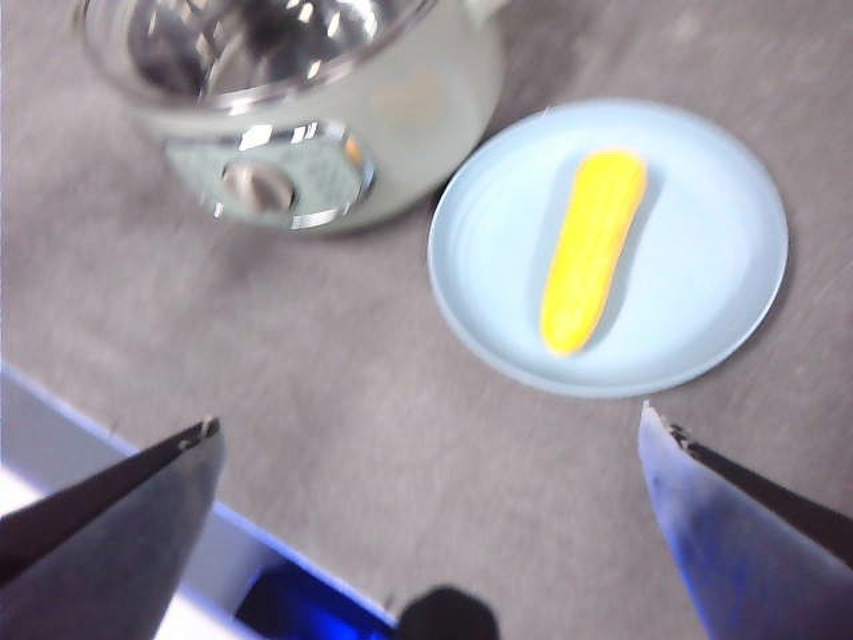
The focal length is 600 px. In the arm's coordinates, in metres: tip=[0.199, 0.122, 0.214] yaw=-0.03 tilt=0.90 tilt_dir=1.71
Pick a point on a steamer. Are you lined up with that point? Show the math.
Steamer: pixel (308, 120)
Spot straight below the gripper: (510, 561)
Error right in the image ≈ -0.086 m
Error up in the image ≈ 0.202 m
Image right, in the arm's axes = (cos(yaw), sin(yaw)) = (cos(-0.03), sin(-0.03)) = (1.000, -0.030)
Image up, in the arm's axes = (-sin(yaw), cos(yaw)) = (0.030, 1.000)
Move = error right · image right + error up · image up = -0.086 · (1.000, -0.030) + 0.202 · (0.030, 1.000) = (-0.080, 0.205) m
Goal = tip + move = (0.199, 0.122) + (-0.080, 0.205) = (0.119, 0.327) m
Distance to move = √((-0.080)² + 0.205²) = 0.220 m
Lined up (within 0.02 m)? 0.220 ≥ 0.02, so no
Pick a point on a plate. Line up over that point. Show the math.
Plate: pixel (707, 280)
Spot straight below the gripper: (510, 561)
Error right in the image ≈ 0.123 m
Error up in the image ≈ 0.150 m
Image right, in the arm's axes = (cos(yaw), sin(yaw)) = (cos(-0.03), sin(-0.03)) = (1.000, -0.030)
Image up, in the arm's axes = (-sin(yaw), cos(yaw)) = (0.030, 1.000)
Move = error right · image right + error up · image up = 0.123 · (1.000, -0.030) + 0.150 · (0.030, 1.000) = (0.128, 0.146) m
Goal = tip + move = (0.199, 0.122) + (0.128, 0.146) = (0.327, 0.268) m
Distance to move = √(0.128² + 0.146²) = 0.194 m
Lined up already (within 0.02 m)? 0.194 ≥ 0.02, so no
